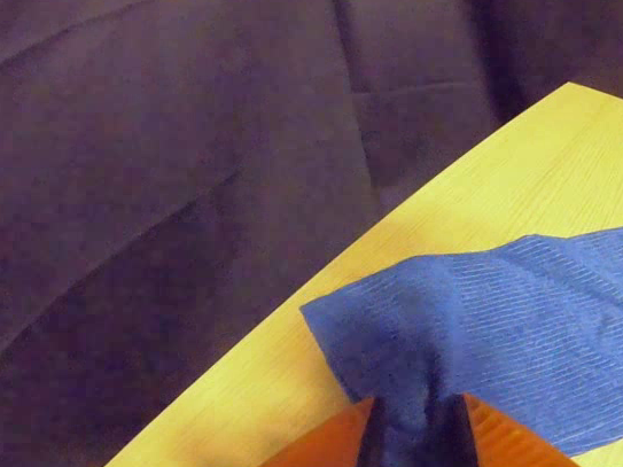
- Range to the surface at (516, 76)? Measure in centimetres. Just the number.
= 43.0
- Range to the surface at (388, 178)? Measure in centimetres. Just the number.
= 66.6
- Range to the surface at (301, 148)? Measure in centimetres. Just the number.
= 58.1
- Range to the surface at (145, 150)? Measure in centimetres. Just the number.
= 47.1
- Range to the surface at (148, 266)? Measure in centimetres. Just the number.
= 54.8
